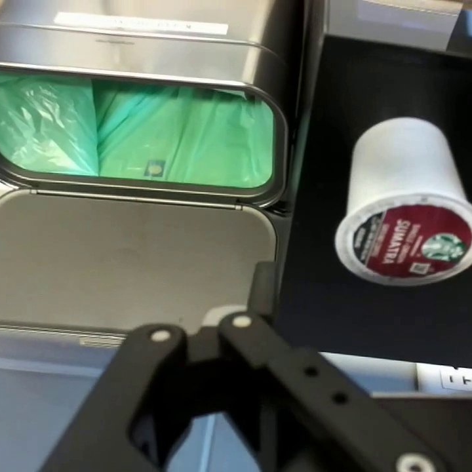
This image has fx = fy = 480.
Turned upside down by a half turn, would the image show the metal bin at pixel (164, 61) in its left half?
no

Which way would you flick the green liner at pixel (183, 141), right or left from the camera's view, to widen its gap to the coffee maker at pixel (421, 320)?
left

If the photo were cut vertically halfway between the green liner at pixel (183, 141) and the coffee maker at pixel (421, 320), would the green liner at pixel (183, 141) be on the right or left piece?
left

If an object at the centre and the white container at pixel (410, 197) were listed from left to right, would the white container at pixel (410, 197) be listed before or after the centre object?
after

Cutting a taut straight cable from the camera to each object, which object, the coffee maker at pixel (421, 320) or the green liner at pixel (183, 141), gets the longer cable?
the green liner

